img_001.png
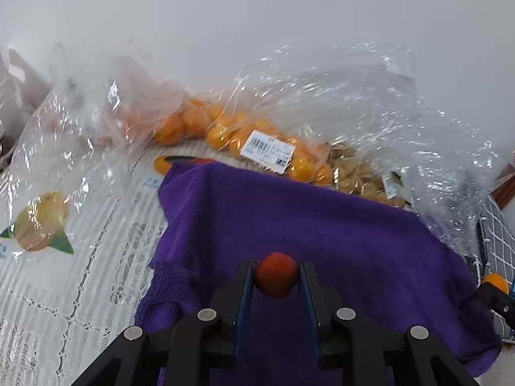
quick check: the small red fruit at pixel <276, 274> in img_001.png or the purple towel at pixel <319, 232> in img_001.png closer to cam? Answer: The small red fruit
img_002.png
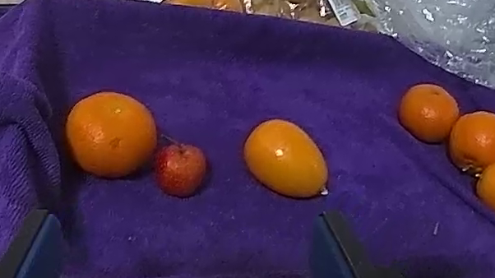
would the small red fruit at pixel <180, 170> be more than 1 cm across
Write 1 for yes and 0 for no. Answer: 1
